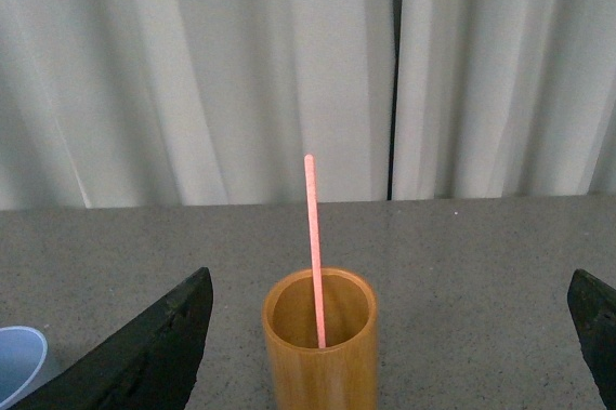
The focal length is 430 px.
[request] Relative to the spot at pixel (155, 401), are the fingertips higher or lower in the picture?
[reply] Higher
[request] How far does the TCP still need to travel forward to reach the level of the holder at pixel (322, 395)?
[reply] Roughly 0.100 m
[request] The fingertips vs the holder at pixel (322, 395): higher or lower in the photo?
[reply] Higher
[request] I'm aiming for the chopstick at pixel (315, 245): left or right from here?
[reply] Left
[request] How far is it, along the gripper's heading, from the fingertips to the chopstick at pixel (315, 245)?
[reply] Roughly 0.186 m
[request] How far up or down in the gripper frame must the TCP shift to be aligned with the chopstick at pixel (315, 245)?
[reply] Down 0.135 m
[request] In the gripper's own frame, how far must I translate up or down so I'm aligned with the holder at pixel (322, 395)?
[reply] Down 0.193 m
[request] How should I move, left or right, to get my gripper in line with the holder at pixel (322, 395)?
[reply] Left
